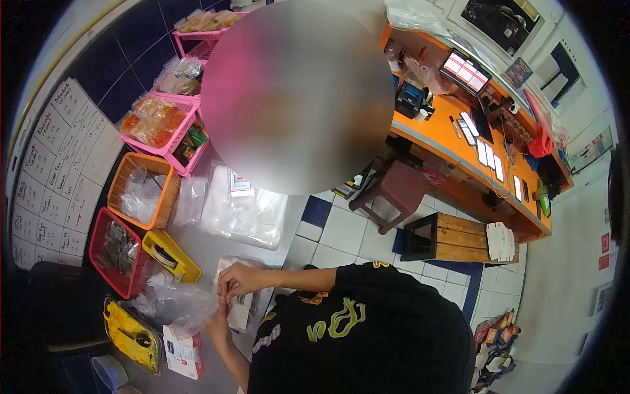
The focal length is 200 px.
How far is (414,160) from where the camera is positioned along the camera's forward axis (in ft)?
3.91

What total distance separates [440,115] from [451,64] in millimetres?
278

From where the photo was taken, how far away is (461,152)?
0.77m

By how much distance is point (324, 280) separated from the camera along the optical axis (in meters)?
0.39

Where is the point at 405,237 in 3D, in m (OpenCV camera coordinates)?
(0.715, 0.333, 1.479)

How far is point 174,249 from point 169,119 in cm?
40.2

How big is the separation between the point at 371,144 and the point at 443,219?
66.8 centimetres

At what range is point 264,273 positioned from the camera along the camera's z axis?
410mm

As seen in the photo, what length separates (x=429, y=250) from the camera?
1.09m

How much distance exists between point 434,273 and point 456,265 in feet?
0.92

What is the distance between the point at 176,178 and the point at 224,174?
172 mm

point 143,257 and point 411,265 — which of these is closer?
point 143,257

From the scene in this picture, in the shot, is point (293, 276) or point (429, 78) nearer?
point (293, 276)

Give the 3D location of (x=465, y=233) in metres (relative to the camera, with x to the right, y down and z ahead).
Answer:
(0.984, 0.250, 1.048)

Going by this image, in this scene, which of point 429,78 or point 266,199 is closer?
point 266,199

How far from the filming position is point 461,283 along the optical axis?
137.3cm

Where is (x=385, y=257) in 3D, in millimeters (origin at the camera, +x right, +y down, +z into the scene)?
(522, 464, 1402)

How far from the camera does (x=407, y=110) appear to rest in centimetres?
75.0

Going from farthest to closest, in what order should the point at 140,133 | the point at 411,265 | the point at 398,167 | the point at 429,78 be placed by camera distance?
the point at 411,265 → the point at 398,167 → the point at 429,78 → the point at 140,133

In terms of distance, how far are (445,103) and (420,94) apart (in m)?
0.24

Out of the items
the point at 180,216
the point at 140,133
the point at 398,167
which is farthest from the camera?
the point at 398,167

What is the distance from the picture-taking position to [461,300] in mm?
1328

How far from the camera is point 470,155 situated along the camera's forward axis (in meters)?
0.78
